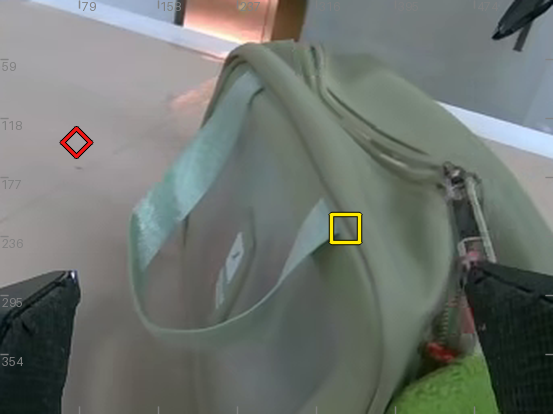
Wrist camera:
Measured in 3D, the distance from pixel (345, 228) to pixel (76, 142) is 383 mm.
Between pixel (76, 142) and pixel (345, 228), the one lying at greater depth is pixel (76, 142).
